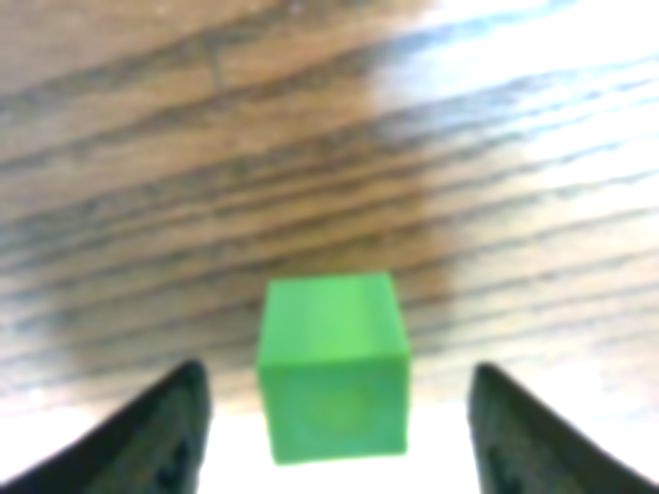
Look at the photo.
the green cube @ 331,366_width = 0.026m
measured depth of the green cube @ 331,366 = 0.080m
